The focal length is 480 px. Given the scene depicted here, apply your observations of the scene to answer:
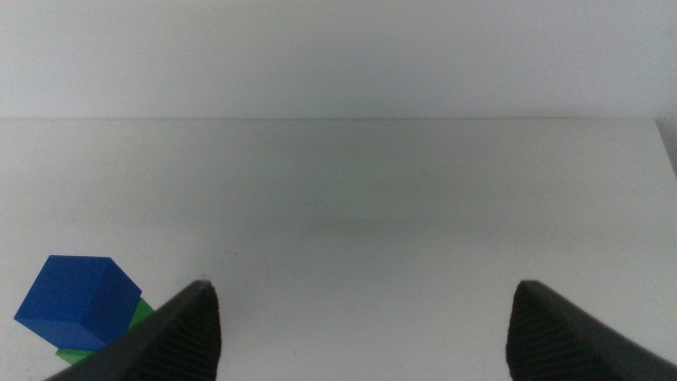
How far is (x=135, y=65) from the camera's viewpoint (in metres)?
0.612

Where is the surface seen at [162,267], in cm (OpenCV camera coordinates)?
(-18.0, 7.9, 51.1)

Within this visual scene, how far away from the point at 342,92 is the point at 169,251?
27.9cm

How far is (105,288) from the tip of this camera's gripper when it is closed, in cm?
26.4

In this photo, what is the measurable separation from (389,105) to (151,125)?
0.335 m

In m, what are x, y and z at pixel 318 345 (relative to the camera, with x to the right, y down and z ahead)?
(-0.011, 0.137, 0.431)

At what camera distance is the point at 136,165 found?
625 mm

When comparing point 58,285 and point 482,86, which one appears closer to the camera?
point 58,285

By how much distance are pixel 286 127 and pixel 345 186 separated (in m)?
0.139

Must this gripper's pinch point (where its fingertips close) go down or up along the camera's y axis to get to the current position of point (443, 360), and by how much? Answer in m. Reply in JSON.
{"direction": "down", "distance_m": 0.111}

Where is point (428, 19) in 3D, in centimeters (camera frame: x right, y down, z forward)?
(10.3, -18.3, 50.8)

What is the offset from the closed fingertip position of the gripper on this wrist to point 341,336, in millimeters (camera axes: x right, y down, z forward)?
(1, 98, 315)

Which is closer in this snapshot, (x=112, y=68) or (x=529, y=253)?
(x=529, y=253)

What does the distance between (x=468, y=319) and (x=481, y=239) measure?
9.0 centimetres

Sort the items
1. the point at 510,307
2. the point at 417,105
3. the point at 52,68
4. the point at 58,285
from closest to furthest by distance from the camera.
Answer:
the point at 58,285 → the point at 510,307 → the point at 417,105 → the point at 52,68

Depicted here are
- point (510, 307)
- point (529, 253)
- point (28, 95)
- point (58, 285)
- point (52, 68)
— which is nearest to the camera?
point (58, 285)

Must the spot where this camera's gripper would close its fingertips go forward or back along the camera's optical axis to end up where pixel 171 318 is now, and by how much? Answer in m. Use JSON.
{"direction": "back", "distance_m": 0.024}

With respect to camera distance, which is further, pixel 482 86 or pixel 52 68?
pixel 52 68

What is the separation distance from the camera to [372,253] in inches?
19.24

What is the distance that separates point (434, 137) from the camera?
588 millimetres

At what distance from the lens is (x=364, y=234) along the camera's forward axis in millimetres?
506

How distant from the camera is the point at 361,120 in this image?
62.7 cm

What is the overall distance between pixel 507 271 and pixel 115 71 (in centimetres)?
53.2

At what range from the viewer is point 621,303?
421 mm

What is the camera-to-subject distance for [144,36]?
1.891 ft

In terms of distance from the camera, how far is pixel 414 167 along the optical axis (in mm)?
559

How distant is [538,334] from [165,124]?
0.648 metres
